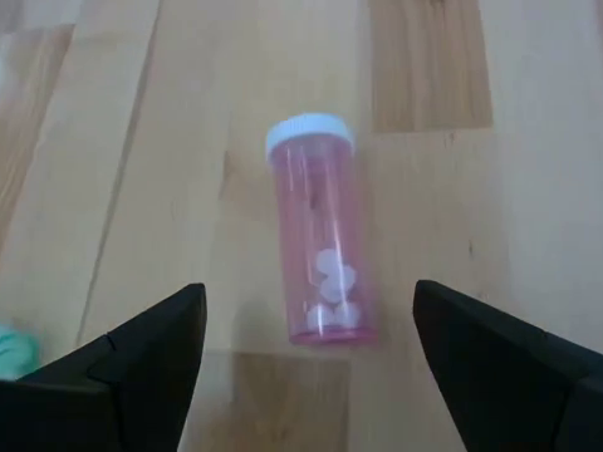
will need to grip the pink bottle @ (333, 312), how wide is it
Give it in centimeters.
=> 2.5 cm
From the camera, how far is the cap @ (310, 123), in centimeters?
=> 12.5 cm
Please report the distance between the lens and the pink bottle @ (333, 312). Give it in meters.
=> 0.119 m
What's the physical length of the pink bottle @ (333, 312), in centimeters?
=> 7.0 cm
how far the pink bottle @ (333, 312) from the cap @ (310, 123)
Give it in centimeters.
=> 5.7 cm
